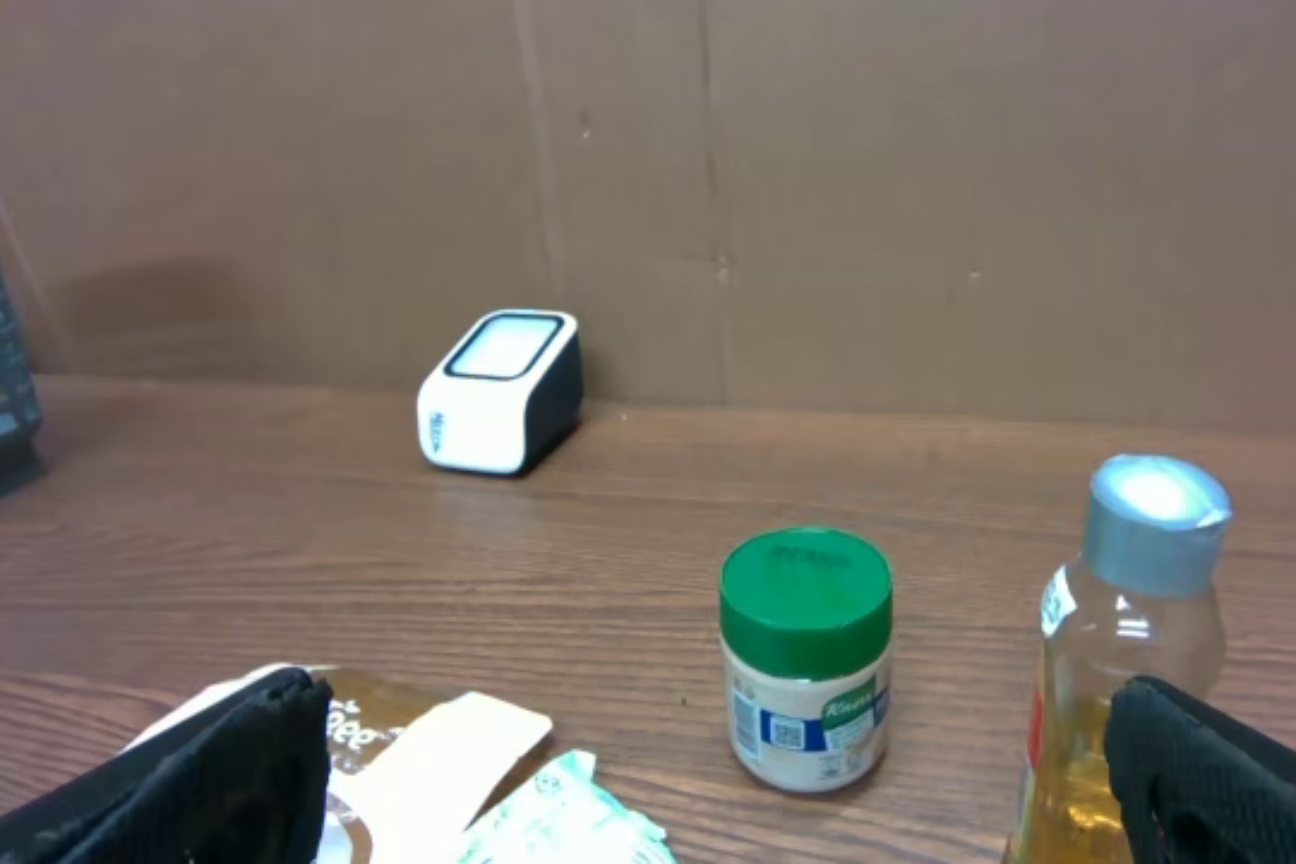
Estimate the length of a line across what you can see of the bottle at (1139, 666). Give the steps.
Actual span ≈ 4.3 cm
Edges: (1042, 653), (1215, 677)
Span in the image = √((1215 - 1042)² + (677 - 653)²) = 175 px
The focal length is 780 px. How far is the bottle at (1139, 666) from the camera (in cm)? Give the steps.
Distance from the camera = focal length · actual span / span in the image = 780 · 4.3 / 175 = 19.2 cm
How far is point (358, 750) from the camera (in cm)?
29.9
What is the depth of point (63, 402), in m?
0.751
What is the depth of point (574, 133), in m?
0.600
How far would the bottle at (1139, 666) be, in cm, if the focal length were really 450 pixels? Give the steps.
Distance from the camera = focal length · actual span / span in the image = 450 · 4.3 / 175 = 11.1 cm
